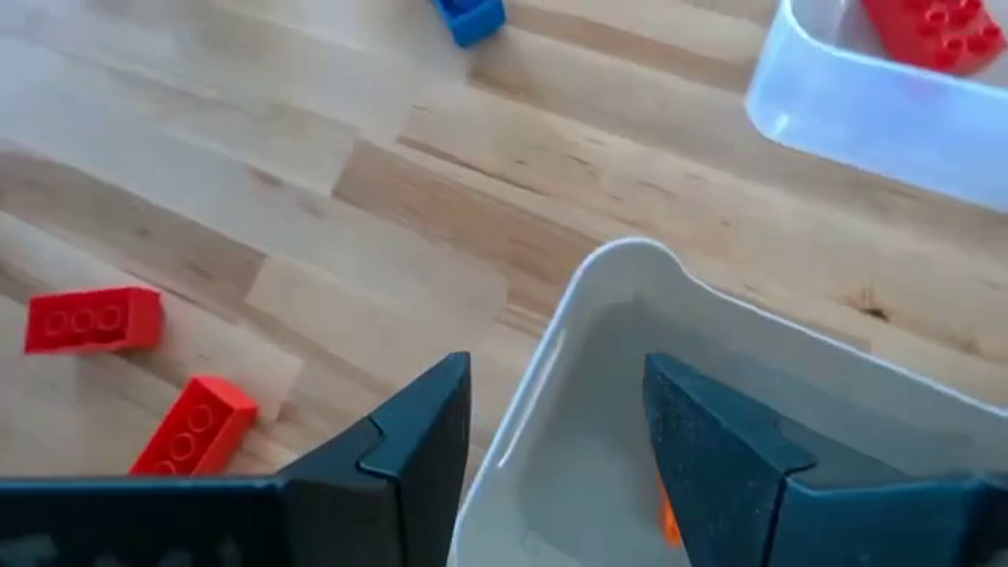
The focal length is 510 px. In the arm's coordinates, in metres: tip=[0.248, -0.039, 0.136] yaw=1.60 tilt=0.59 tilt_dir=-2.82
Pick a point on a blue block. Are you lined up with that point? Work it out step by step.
Blue block: at (478, 22)
Where the gripper would land: (592, 384)
Offset right in the picture ≈ -0.057 m
Offset up in the picture ≈ 0.198 m
Picture right, in the arm's axes = (cos(yaw), sin(yaw)) = (cos(1.60), sin(1.60)) = (-0.029, 1.000)
Picture up, in the arm's axes = (-sin(yaw), cos(yaw)) = (-1.000, -0.029)
Move = offset right * picture right + offset up * picture up = -0.057 * (-0.029, 1.000) + 0.198 * (-1.000, -0.029) = (-0.196, -0.063) m
Target = tip + move = (0.248, -0.039) + (-0.196, -0.063) = (0.052, -0.102) m
Length of the move = sqrt((-0.196)^2 + (-0.063)^2) = 0.206 m
Lined up (within 0.02 m)? 0.206 >= 0.02, so no
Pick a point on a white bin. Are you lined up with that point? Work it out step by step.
White bin: at (561, 506)
Where the gripper would land: (592, 384)
Offset right in the picture ≈ -0.017 m
Offset up in the picture ≈ -0.059 m
Picture right, in the arm's axes = (cos(yaw), sin(yaw)) = (cos(1.60), sin(1.60)) = (-0.029, 1.000)
Picture up, in the arm's axes = (-sin(yaw), cos(yaw)) = (-1.000, -0.029)
Move = offset right * picture right + offset up * picture up = -0.017 * (-0.029, 1.000) + (-0.059) * (-1.000, -0.029) = (0.059, -0.015) m
Target = tip + move = (0.248, -0.039) + (0.059, -0.015) = (0.307, -0.054) m
Length of the move = sqrt(0.059^2 + (-0.015)^2) = 0.061 m
Lined up (within 0.02 m)? 0.061 >= 0.02, so no
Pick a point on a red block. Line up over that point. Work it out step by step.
Red block: at (103, 320)
Where the gripper would land: (592, 384)
Offset right in the picture ≈ -0.260 m
Offset up in the picture ≈ 0.033 m
Picture right, in the arm's axes = (cos(yaw), sin(yaw)) = (cos(1.60), sin(1.60)) = (-0.029, 1.000)
Picture up, in the arm's axes = (-sin(yaw), cos(yaw)) = (-1.000, -0.029)
Move = offset right * picture right + offset up * picture up = -0.260 * (-0.029, 1.000) + 0.033 * (-1.000, -0.029) = (-0.025, -0.261) m
Target = tip + move = (0.248, -0.039) + (-0.025, -0.261) = (0.223, -0.300) m
Length of the move = sqrt((-0.025)^2 + (-0.261)^2) = 0.262 m
Lined up before the move (within 0.02 m)? 0.262 >= 0.02, so no
